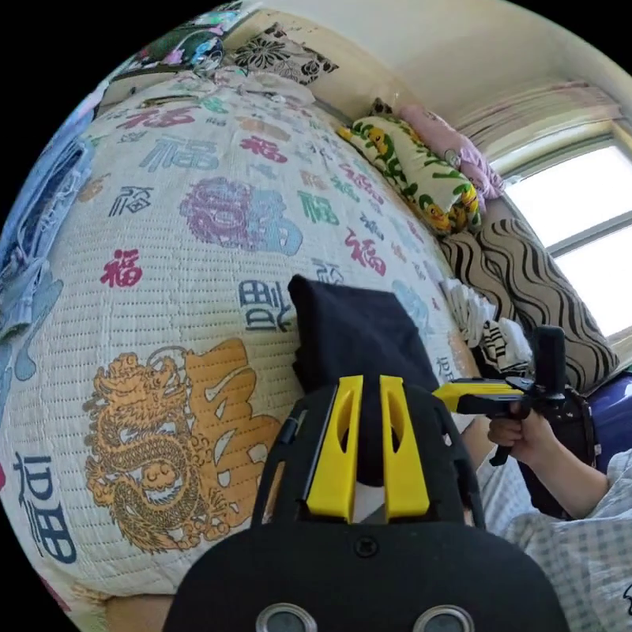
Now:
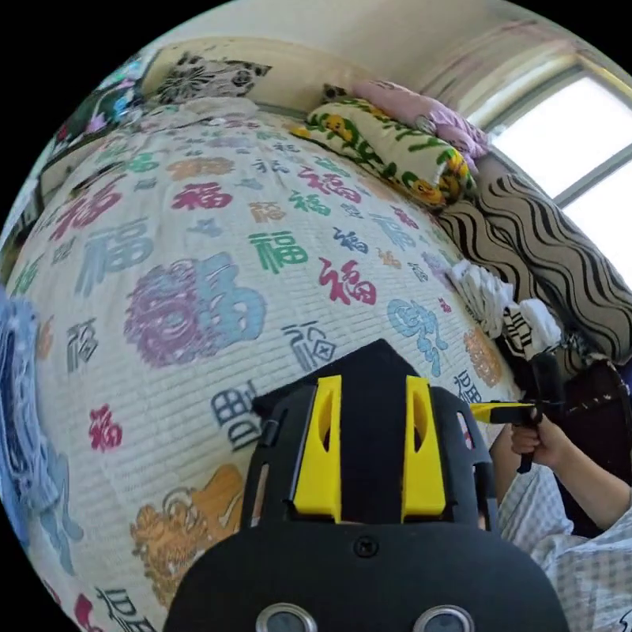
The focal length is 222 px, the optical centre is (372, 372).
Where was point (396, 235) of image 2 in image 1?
[406, 239]
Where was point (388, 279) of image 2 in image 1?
[395, 264]
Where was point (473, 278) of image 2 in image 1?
[463, 291]
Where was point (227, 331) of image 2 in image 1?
[269, 241]
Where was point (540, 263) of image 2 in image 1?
[523, 297]
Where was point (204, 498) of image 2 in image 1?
[198, 363]
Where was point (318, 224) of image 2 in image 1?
[350, 205]
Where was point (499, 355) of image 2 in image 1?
[474, 361]
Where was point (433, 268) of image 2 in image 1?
[430, 274]
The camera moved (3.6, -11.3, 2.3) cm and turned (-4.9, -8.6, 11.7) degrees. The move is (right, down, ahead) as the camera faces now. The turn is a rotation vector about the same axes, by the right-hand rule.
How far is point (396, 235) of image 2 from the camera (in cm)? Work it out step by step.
Match in image 1: (406, 239)
Lens distortion: too large to triangulate
Depth: about 54.4 cm
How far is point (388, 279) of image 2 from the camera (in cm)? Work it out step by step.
Match in image 1: (395, 264)
Lens distortion: too large to triangulate
Depth: about 42.2 cm
